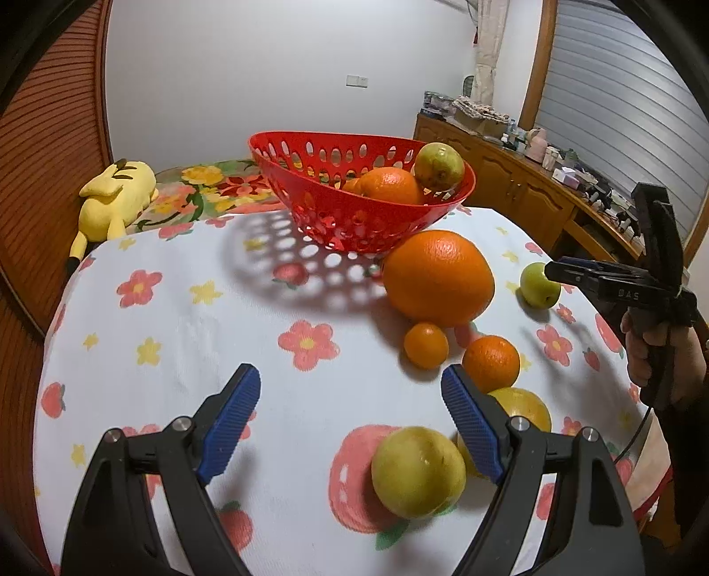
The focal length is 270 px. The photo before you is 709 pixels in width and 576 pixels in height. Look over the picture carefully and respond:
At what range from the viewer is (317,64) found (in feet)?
4.616

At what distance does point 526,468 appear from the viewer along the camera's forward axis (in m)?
0.049

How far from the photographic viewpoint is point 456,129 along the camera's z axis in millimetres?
1572

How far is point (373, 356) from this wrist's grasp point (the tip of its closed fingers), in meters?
0.073

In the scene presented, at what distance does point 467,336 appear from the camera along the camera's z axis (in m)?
0.227

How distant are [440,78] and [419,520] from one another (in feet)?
8.611

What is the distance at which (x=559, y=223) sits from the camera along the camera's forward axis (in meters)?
1.060

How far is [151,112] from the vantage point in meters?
1.168

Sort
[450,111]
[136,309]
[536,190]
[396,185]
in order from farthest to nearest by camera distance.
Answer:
[450,111] → [536,190] → [396,185] → [136,309]

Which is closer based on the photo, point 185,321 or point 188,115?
point 185,321

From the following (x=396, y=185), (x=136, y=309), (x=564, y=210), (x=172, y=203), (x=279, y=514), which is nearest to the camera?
(x=279, y=514)

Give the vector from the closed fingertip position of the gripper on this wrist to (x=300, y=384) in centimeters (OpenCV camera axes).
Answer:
(-3.4, 2.6, 4.5)

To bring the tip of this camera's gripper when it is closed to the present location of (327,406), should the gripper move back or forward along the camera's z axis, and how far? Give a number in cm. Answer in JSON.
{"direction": "forward", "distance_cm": 3.7}

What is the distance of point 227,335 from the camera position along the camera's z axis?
0.192m

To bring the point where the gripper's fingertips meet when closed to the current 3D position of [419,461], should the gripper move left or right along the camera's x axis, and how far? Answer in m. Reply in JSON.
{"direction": "right", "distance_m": 0.032}

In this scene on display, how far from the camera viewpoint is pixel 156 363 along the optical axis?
161 millimetres

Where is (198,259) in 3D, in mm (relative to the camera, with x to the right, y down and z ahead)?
(-156, -35, 246)

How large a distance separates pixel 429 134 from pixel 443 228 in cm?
197.8

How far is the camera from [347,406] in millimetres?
169

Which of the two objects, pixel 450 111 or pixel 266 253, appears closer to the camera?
pixel 266 253

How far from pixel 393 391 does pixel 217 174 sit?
1.208 metres

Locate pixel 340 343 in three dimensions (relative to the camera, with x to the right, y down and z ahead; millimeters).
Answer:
(-8, 37, 205)

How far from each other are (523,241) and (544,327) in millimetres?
197

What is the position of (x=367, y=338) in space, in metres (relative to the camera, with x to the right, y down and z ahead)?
(0.012, 0.035, 0.211)

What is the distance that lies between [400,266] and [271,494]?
0.174 metres

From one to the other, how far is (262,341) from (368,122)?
221.2 cm
